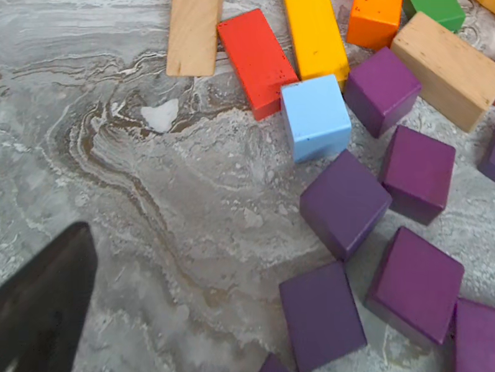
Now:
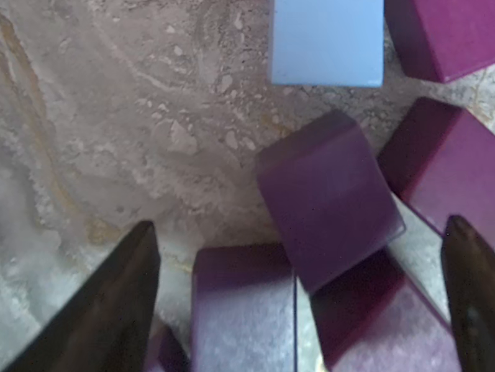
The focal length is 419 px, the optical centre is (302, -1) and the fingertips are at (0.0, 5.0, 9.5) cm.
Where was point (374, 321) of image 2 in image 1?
[390, 256]
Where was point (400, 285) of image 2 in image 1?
[401, 232]
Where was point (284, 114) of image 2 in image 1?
[310, 183]
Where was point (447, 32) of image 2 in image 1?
[376, 90]
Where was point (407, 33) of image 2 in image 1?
[361, 105]
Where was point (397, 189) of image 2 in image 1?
[380, 180]
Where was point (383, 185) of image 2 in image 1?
[373, 178]
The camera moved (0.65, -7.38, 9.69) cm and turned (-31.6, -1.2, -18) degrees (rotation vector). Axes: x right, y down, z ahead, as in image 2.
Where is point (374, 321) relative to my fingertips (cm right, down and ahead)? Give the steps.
In image 1: (390, 256)
Lens distortion: small
With the camera's turn undone = (390, 256) rotated by (31.6, 1.2, 18) degrees = (347, 15)
Parallax in y = 15 − 321 = -306 px
Pixels from centre = 15 − (-1) = 16 px
Depth = (focal length × move down − pixels from centre × move ahead) ÷ parallax = (419 × (-7.38) − 16 × 9.69) ÷ (-306) = (-3092.22 − 155.04) ÷ (-306) = -3247.26 ÷ (-306) = 10.6 cm
Right of the camera ≈ 1.8 cm
Down from the camera ≈ 7.6 cm
Offset = (right, down, depth) − fingertips = (1.8, 7.6, 10.6) − (0.0, 5.0, 9.5) = (1.8, 2.6, 1.1) cm
Between the fingers? no
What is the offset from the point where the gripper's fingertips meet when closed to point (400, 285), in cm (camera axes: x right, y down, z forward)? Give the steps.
In image 1: (401, 232)
Lens distortion: small
With the camera's turn undone = (401, 232) rotated by (31.6, 1.2, 18) degrees = (363, 1)
Parallax in y = 1 − 285 = -284 px
Pixels from centre = 1 − (-1) = 2 px
Depth = (focal length × move down − pixels from centre × move ahead) ÷ parallax = (419 × (-7.38) − 2 × 9.69) ÷ (-284) = (-3092.22 − 19.38) ÷ (-284) = -3111.6 ÷ (-284) = 11.0 cm
Right of the camera ≈ 2.6 cm
Down from the camera ≈ 7.0 cm
Offset = (right, down, depth) − fingertips = (2.6, 7.0, 11.0) − (0.0, 5.0, 9.5) = (2.6, 2.0, 1.5) cm
Between the fingers? no
